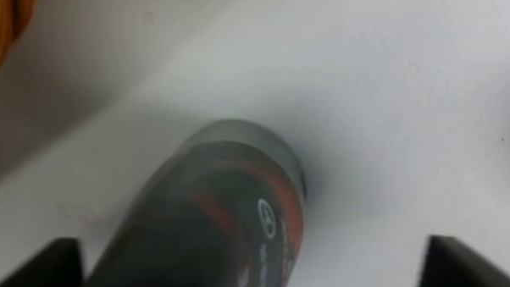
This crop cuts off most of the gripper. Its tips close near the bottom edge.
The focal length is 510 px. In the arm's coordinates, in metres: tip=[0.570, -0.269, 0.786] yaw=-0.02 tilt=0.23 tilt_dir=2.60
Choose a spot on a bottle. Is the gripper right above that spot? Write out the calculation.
Bottle: pixel (214, 224)
Where the gripper would land: (259, 282)
Offset right in the image ~ -0.004 m
Offset up in the image ~ 0.025 m
Image right, in the arm's axes = (cos(yaw), sin(yaw)) = (cos(-0.02), sin(-0.02)) = (1.000, -0.020)
Image up, in the arm's axes = (-sin(yaw), cos(yaw)) = (0.020, 1.000)
Move = offset right * image right + offset up * image up = -0.004 * (1.000, -0.020) + 0.025 * (0.020, 1.000) = (-0.004, 0.025) m
New position = tip + move = (0.570, -0.269) + (-0.004, 0.025) = (0.566, -0.244) m
Length of the move = sqrt((-0.004)**2 + 0.025**2) = 0.025 m
Lined up (within 0.02 m)? 0.025 >= 0.02, so no
